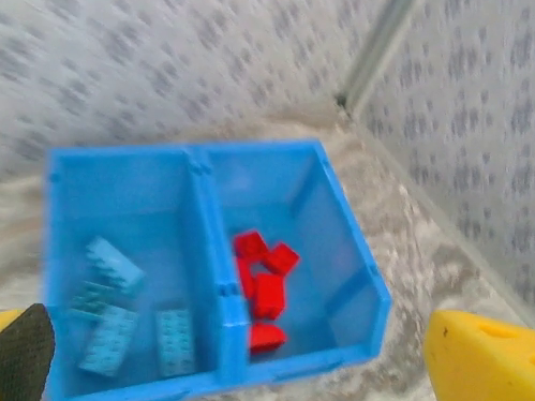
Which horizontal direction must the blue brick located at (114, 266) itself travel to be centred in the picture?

right

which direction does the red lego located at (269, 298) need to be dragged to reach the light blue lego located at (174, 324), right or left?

left

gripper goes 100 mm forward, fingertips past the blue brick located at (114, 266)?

No.

